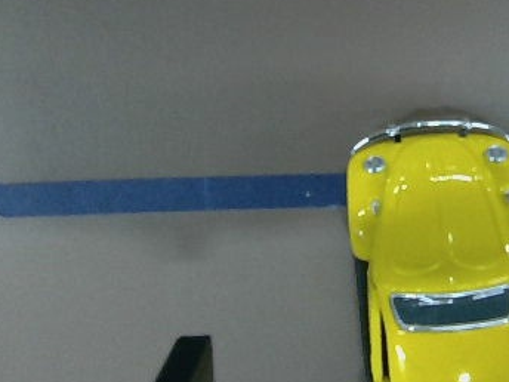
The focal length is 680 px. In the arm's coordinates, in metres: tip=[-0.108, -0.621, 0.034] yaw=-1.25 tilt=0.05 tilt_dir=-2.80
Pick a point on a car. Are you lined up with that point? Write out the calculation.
Car: pixel (452, 330)
Where the gripper would land: (403, 356)
Offset right in the picture ≈ 0.011 m
Offset up in the picture ≈ 0.006 m
Picture right, in the arm's axes = (cos(yaw), sin(yaw)) = (cos(-1.25), sin(-1.25)) = (0.315, -0.949)
Picture up, in the arm's axes = (-sin(yaw), cos(yaw)) = (0.949, 0.315)
Move = offset right × picture right + offset up × picture up = 0.011 × (0.315, -0.949) + 0.006 × (0.949, 0.315) = (0.009, -0.009) m
New position = tip + move = (-0.108, -0.621) + (0.009, -0.009) = (-0.099, -0.630) m
Distance to move = √(0.009² + (-0.009)²) = 0.013 m
Lined up (within 0.02 m)? 0.013 < 0.02, so yes
